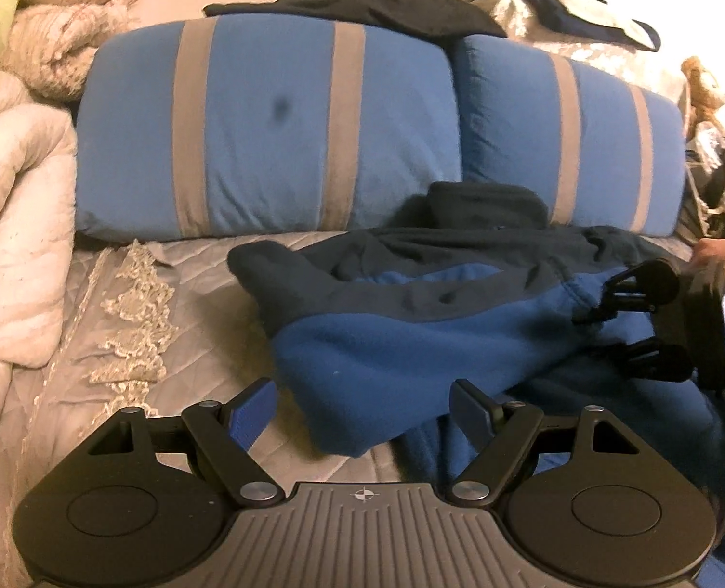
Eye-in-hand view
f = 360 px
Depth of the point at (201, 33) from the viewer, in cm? Along the camera's viewing axis, the point at (201, 33) is 34.0cm out.
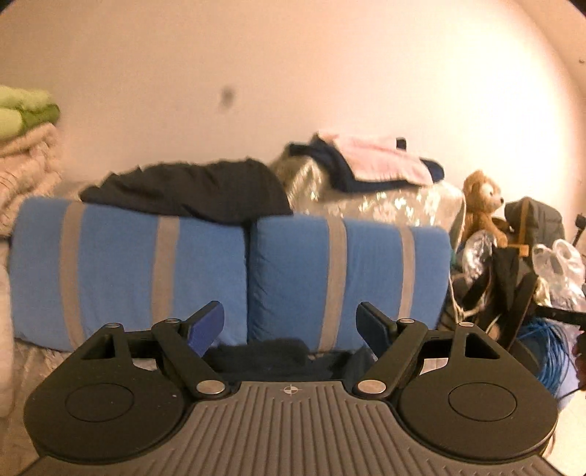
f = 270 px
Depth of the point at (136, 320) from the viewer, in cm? Along the camera's viewing axis, the point at (136, 320) is 45.3cm out.
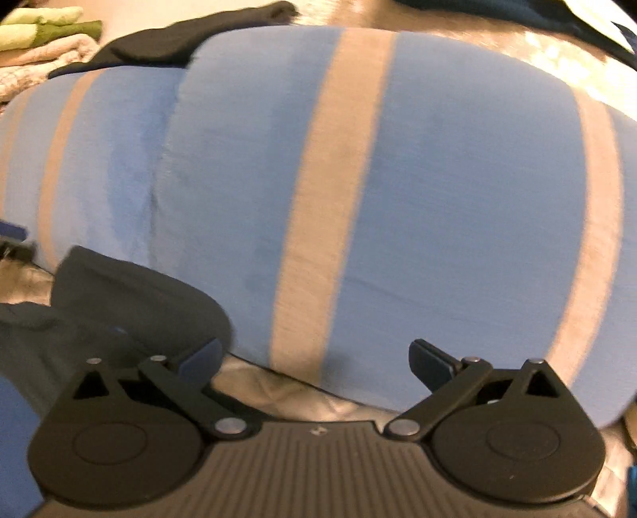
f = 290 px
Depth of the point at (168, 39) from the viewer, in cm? Along the camera's viewing axis, the point at (168, 39) is 26.6cm out.
